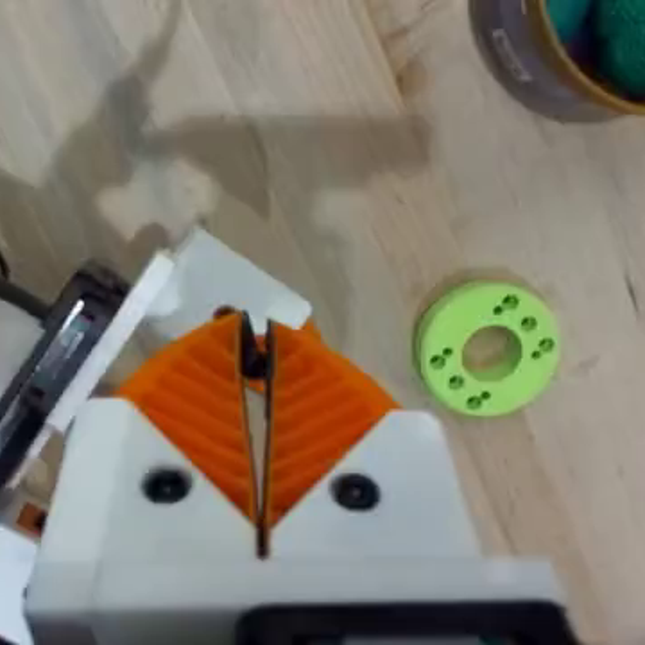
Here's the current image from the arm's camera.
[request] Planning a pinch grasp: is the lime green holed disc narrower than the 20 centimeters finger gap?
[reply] yes
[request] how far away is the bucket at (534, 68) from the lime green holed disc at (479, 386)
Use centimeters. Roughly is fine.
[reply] about 19 centimeters
